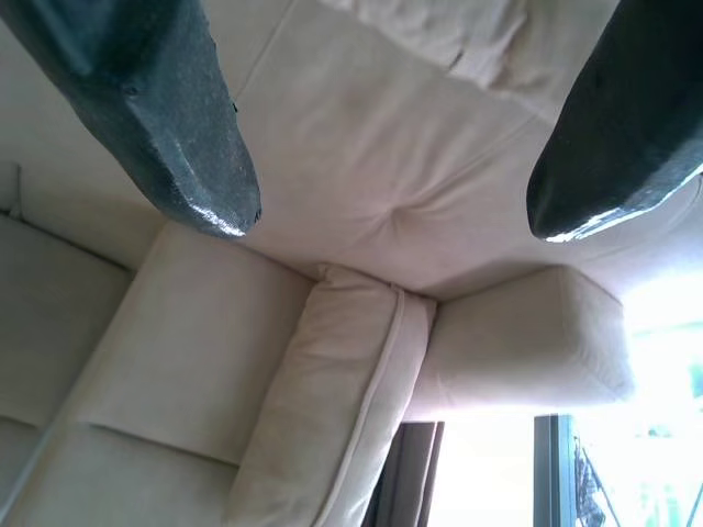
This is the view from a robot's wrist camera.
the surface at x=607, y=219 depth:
8.1 cm
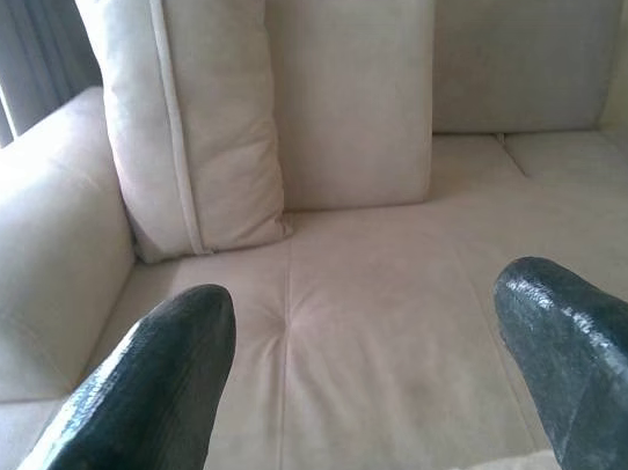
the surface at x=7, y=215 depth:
65.0 cm
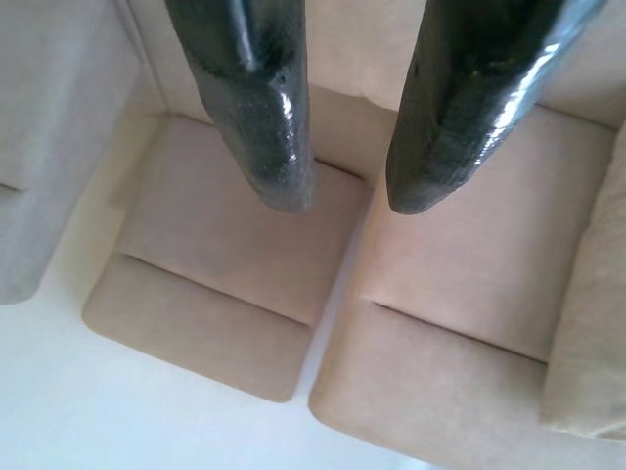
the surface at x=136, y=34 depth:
81.8 cm
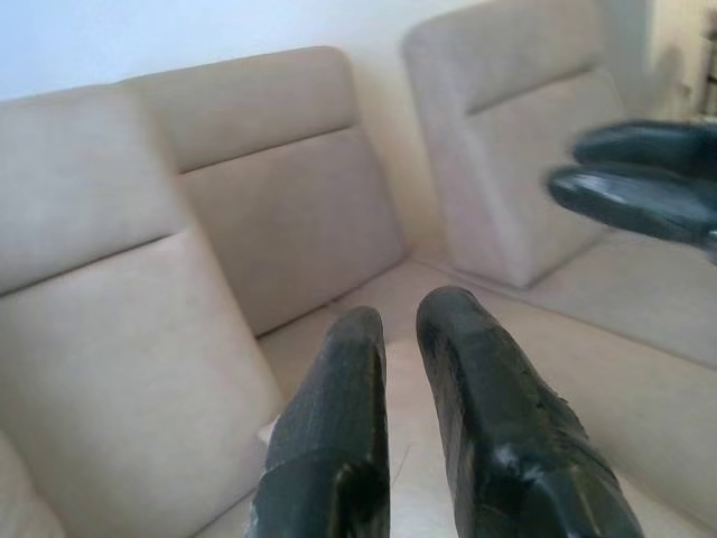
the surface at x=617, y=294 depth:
93.5 cm
